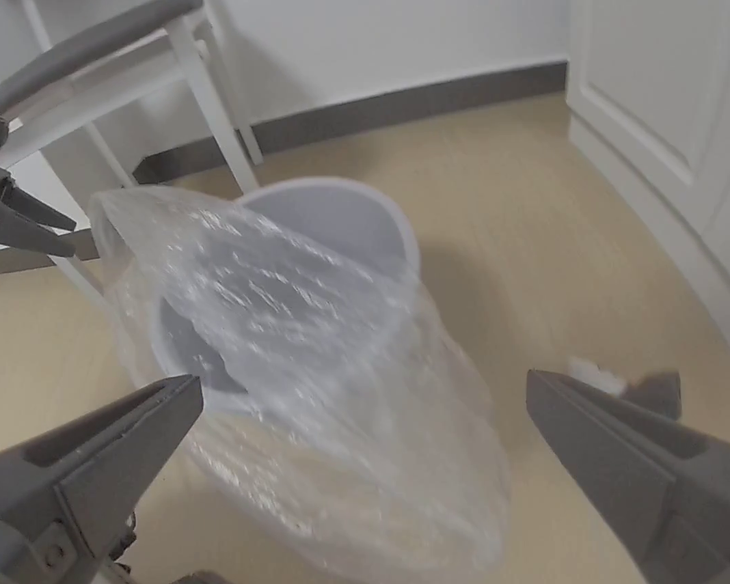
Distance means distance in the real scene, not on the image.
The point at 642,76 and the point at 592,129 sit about 199 mm from each other.
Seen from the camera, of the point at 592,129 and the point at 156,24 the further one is the point at 592,129.
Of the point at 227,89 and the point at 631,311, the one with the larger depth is the point at 227,89.
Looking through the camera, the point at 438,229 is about 590 mm away.
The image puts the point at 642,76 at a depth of 356 mm.
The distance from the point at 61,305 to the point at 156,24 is 698 mm.
